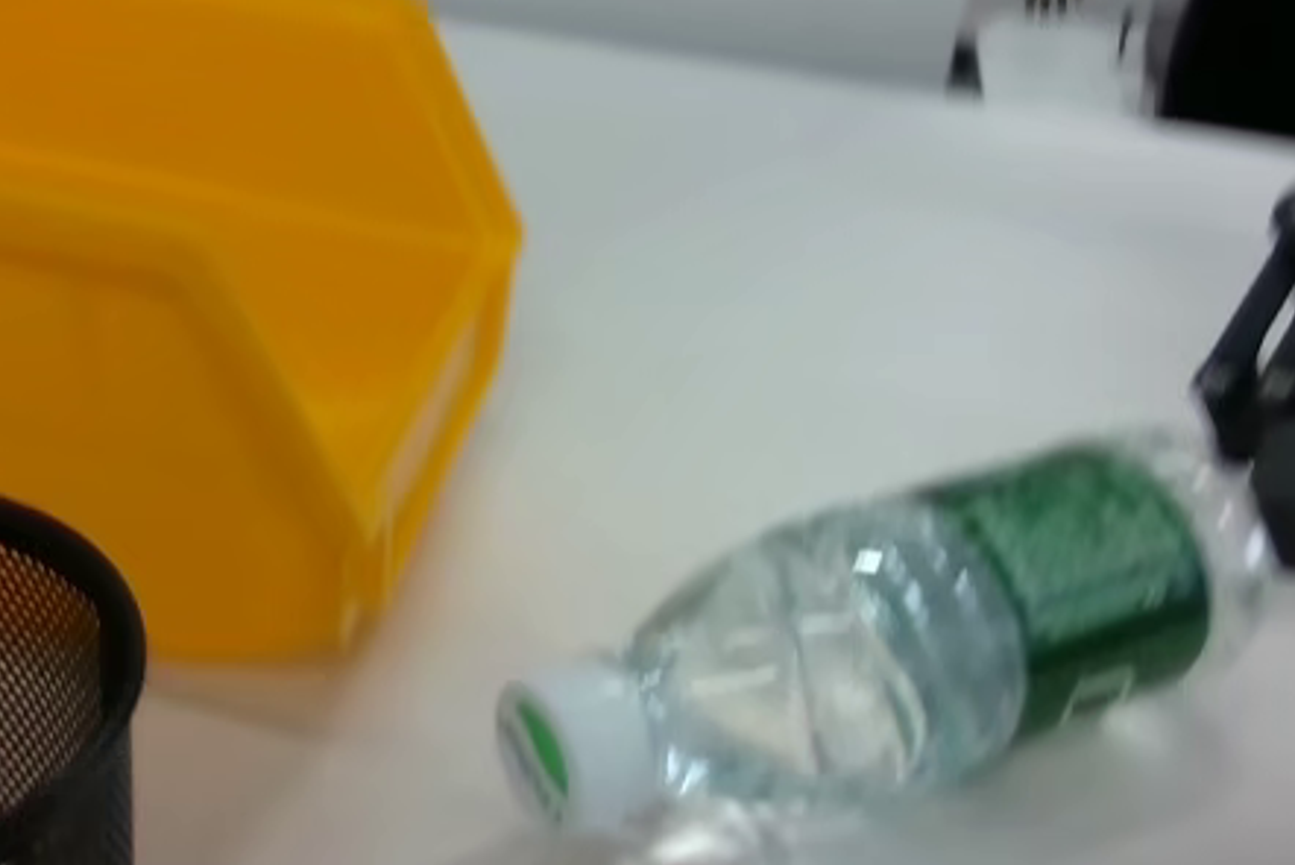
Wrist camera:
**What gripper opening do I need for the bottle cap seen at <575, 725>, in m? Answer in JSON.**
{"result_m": 0.029}

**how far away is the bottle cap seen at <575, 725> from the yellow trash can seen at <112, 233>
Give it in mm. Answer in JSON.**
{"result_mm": 123}

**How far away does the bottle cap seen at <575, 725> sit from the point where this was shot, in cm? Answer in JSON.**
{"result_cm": 32.7}

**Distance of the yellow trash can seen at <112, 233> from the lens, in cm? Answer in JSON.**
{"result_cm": 32.1}

